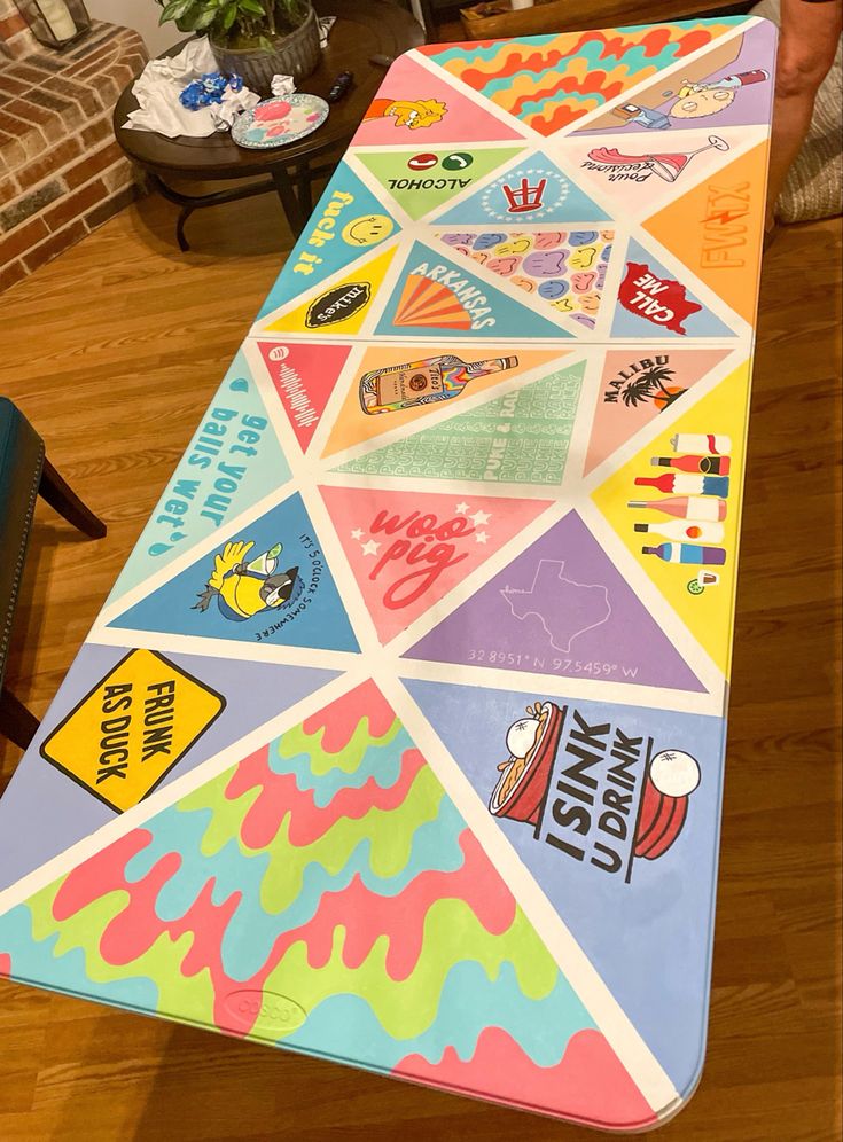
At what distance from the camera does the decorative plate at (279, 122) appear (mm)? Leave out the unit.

2630

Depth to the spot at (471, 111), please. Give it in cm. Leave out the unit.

212.3

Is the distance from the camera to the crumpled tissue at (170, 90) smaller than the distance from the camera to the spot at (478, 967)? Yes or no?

No

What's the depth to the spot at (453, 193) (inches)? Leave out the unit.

77.9

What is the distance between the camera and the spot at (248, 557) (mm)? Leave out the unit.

1594

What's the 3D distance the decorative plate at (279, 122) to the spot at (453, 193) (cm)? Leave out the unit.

83.2

